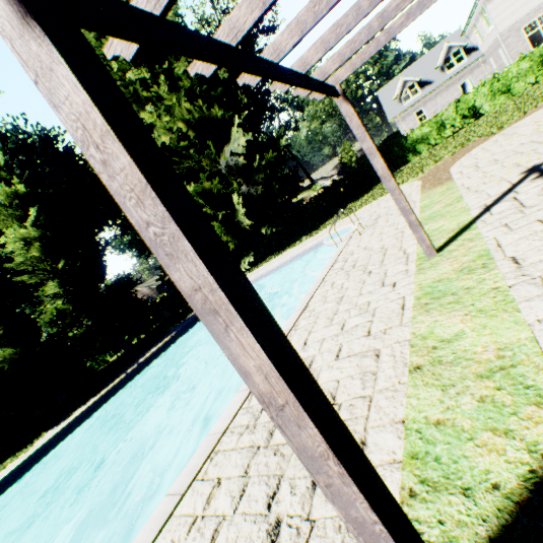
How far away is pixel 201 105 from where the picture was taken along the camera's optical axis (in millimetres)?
19658

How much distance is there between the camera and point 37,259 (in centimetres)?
2073

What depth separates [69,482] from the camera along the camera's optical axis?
10456 mm

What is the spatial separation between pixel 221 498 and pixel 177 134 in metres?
22.8

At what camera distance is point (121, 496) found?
9702mm

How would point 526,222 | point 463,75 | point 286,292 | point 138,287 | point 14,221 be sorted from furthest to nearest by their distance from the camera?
1. point 138,287
2. point 463,75
3. point 14,221
4. point 286,292
5. point 526,222

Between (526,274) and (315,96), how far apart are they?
12.5 feet

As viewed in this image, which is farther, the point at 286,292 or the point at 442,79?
the point at 442,79

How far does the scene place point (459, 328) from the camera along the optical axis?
10.7 ft

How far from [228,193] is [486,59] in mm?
34020

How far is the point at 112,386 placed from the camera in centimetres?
1277

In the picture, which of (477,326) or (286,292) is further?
(286,292)

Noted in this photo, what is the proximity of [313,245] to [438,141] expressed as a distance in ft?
49.3

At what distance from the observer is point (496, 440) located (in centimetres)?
202

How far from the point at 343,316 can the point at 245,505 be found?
10.4 feet

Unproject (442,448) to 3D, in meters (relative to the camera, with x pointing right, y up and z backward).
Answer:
(1.14, -1.18, -2.18)

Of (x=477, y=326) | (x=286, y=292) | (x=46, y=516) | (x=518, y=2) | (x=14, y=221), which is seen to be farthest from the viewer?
(x=518, y=2)

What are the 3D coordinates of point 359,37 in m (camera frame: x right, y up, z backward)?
(1.05, 2.81, -4.02)

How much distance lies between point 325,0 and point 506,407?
3.32 metres

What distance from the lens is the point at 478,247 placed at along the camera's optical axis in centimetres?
469

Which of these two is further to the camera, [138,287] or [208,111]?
[138,287]

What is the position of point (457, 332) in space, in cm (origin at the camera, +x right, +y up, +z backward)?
(180, -60, -322)

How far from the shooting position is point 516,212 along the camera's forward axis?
500 centimetres
